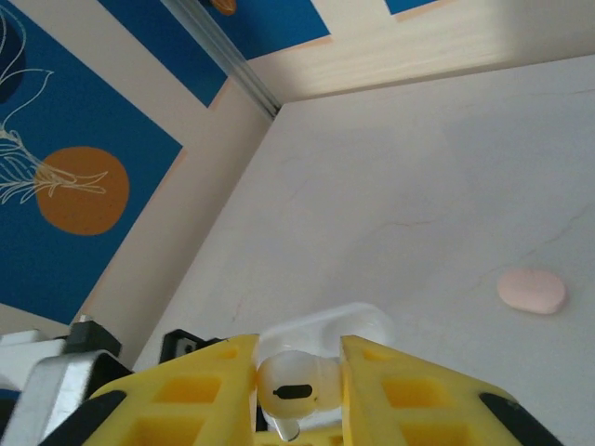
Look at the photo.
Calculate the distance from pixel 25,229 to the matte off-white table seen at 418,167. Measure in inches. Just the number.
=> 25.4
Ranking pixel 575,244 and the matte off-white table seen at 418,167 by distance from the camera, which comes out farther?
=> matte off-white table seen at 418,167
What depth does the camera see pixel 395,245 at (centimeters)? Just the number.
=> 50.5
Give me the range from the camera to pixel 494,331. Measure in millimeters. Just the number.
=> 381
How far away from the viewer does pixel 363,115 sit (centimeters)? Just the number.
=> 69.3
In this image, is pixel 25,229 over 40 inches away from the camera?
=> no
